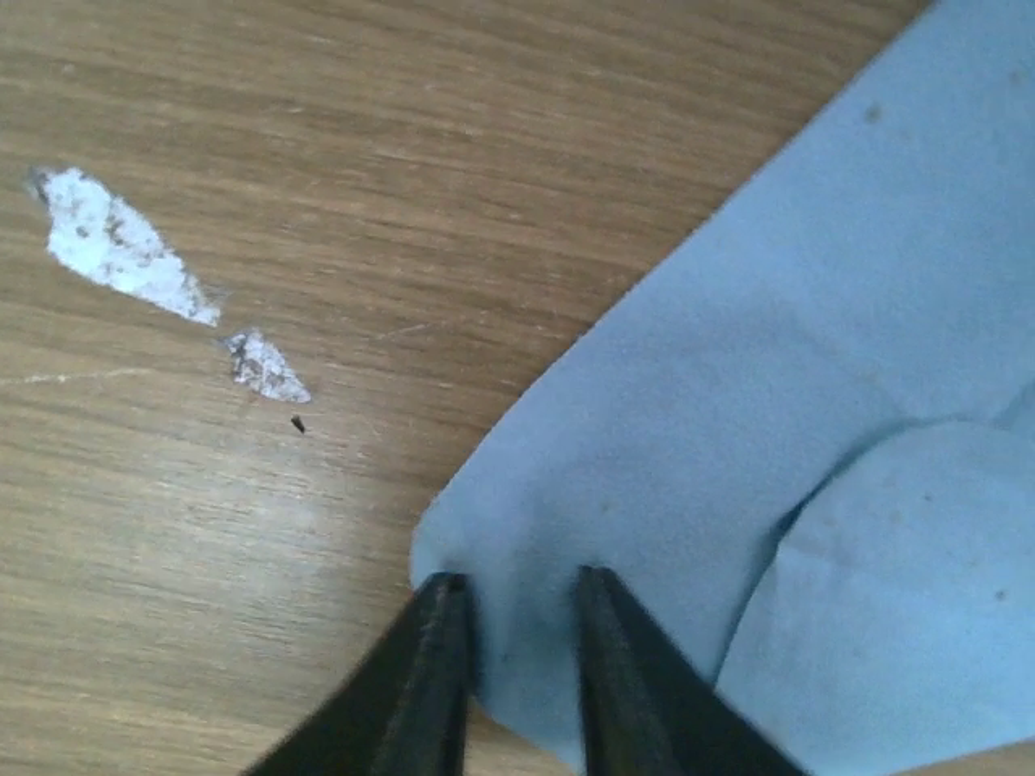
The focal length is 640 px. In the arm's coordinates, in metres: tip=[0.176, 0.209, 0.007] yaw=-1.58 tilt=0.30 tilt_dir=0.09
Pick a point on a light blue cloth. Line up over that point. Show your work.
Light blue cloth: at (849, 306)
Spot straight below the gripper: (523, 608)
Offset right in the image ≈ 0.045 m
Offset up in the image ≈ 0.045 m
Image right, in the arm's axes = (cos(yaw), sin(yaw)) = (cos(-1.58), sin(-1.58)) = (-0.009, -1.000)
Image up, in the arm's axes = (-sin(yaw), cos(yaw)) = (1.000, -0.009)
Move = offset right × image right + offset up × image up = 0.045 × (-0.009, -1.000) + 0.045 × (1.000, -0.009) = (0.045, -0.045) m
Goal = tip + move = (0.176, 0.209) + (0.045, -0.045) = (0.221, 0.164) m
Length of the move = √(0.045² + (-0.045)²) = 0.064 m
Lined up before the move (within 0.02 m)? 0.064 ≥ 0.02, so no
